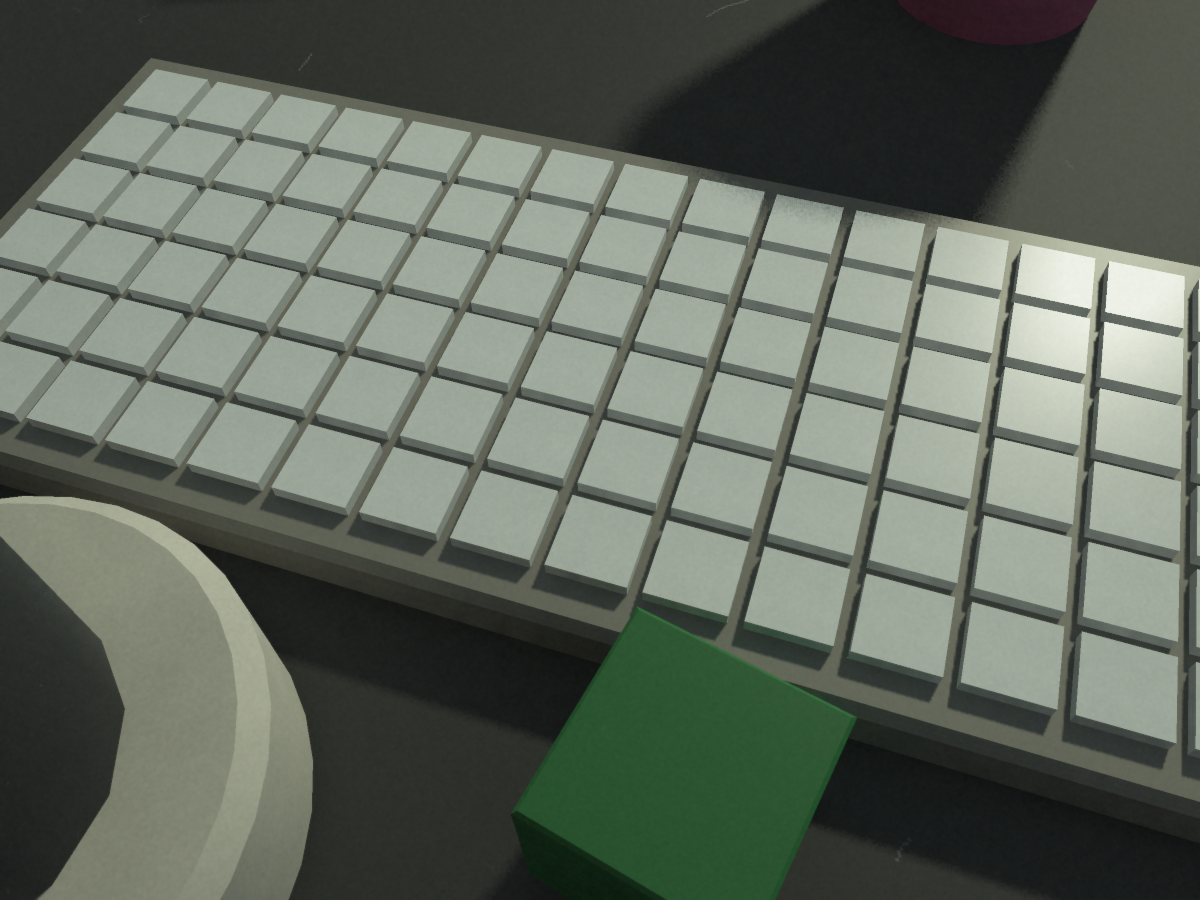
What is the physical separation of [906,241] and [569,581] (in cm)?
11.4

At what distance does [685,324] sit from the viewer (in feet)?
0.75

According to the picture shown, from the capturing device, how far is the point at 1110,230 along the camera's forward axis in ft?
0.87

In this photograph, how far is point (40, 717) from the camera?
0.14m

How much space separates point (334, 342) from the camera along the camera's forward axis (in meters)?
0.23

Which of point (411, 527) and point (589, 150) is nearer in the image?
point (411, 527)

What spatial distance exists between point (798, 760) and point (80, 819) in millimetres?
103

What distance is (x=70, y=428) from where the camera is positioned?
21.5 cm

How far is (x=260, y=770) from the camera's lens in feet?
0.52

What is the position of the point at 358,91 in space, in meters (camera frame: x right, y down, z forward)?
(-0.070, -0.104, 0.304)

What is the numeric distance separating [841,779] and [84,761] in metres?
0.12

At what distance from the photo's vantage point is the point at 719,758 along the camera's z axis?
0.500ft

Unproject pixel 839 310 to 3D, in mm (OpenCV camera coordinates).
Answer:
(52, -30, 229)

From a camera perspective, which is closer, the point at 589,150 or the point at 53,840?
the point at 53,840

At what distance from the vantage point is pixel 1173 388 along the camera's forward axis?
0.21 m

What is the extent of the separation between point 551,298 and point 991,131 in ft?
0.46

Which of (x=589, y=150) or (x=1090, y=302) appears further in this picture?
(x=589, y=150)

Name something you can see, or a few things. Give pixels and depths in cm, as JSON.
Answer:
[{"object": "cube", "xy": [678, 775], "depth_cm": 15.1}]
